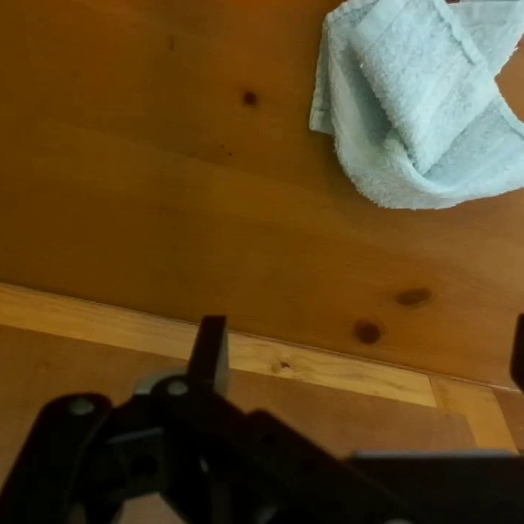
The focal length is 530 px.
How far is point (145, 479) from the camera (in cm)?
11.3
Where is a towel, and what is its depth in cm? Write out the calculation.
Position in the image: (437, 148)
Edge pixels: (312, 104), (506, 104)
Span in pixels = 506 − 312 = 194 px
True span ≈ 12.6 cm
Depth = focal length × true span ÷ span in pixels = 530 × 12.6 ÷ 194 = 34.4 cm
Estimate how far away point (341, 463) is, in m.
0.09
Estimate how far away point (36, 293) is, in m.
0.44
